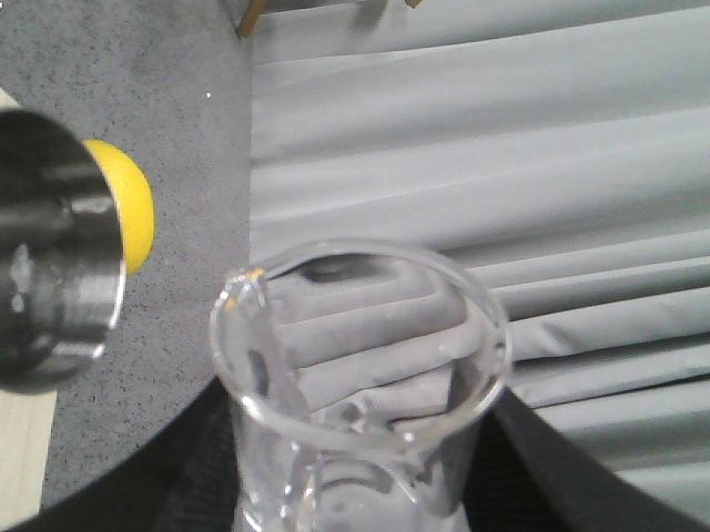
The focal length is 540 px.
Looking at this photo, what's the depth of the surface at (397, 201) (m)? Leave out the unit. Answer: 0.694
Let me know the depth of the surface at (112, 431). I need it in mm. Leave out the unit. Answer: 379
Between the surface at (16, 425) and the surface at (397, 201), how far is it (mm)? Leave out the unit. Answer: 499
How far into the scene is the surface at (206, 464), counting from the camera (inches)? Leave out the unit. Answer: 3.2
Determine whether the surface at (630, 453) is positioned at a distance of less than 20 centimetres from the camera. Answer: no
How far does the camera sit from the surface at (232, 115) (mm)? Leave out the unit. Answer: 722
